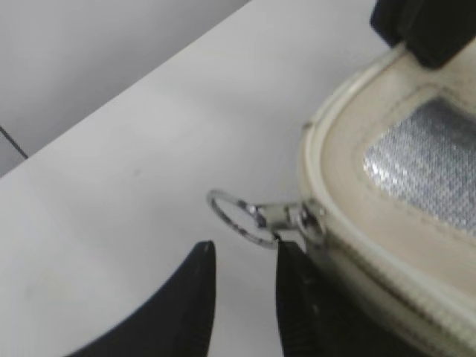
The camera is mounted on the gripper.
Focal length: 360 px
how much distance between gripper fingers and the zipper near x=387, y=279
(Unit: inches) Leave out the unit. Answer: 2.0
